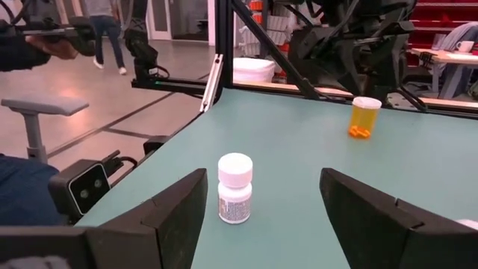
Question: If a sideways scanning beam hits the orange bottle at pixel (365, 118) after the white bottle at pixel (234, 189), is it travelling toward the left or right?
Answer: right

Question: At a constant speed, which of the orange bottle at pixel (365, 118) or the white bottle at pixel (234, 189) would the camera reach sooner if heading straight for it?
Answer: the white bottle

Question: In a mirror-image copy of this photo, is the orange bottle at pixel (365, 118) to the right or left of the white bottle at pixel (234, 189)?
Answer: left

